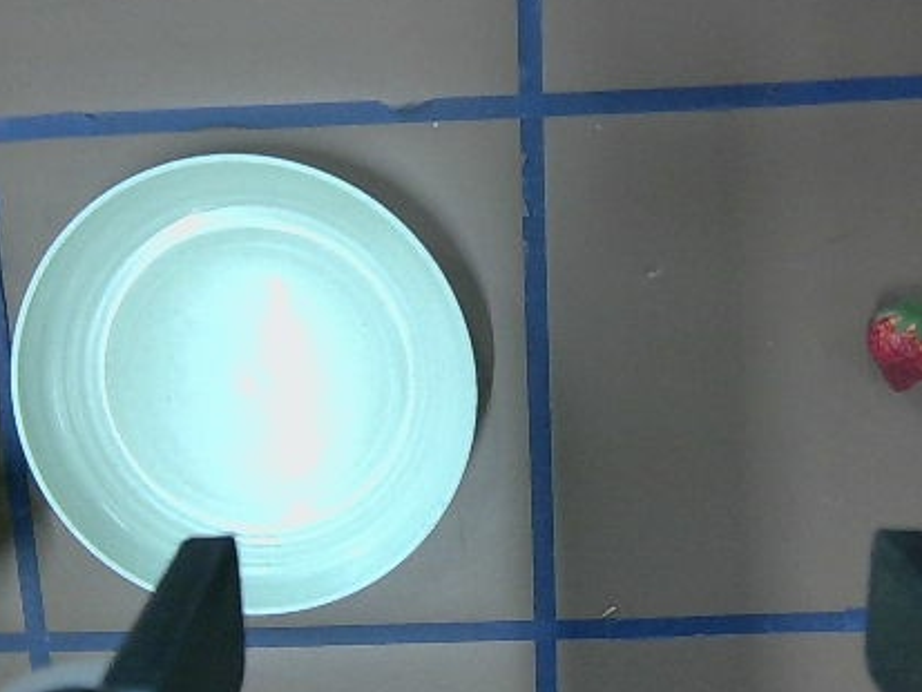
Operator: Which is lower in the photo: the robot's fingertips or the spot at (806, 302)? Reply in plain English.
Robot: In the photo, the robot's fingertips appear lower than the spot at (806, 302).
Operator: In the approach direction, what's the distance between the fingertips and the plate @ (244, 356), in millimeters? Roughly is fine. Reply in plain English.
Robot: About 290 millimetres.
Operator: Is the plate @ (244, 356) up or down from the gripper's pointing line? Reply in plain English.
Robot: Shift down.
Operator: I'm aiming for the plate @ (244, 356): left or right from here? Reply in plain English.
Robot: Left, as far as I can tell.
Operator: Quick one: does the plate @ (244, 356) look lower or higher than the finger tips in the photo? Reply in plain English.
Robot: In the photo, the plate @ (244, 356) appears higher than the finger tips.
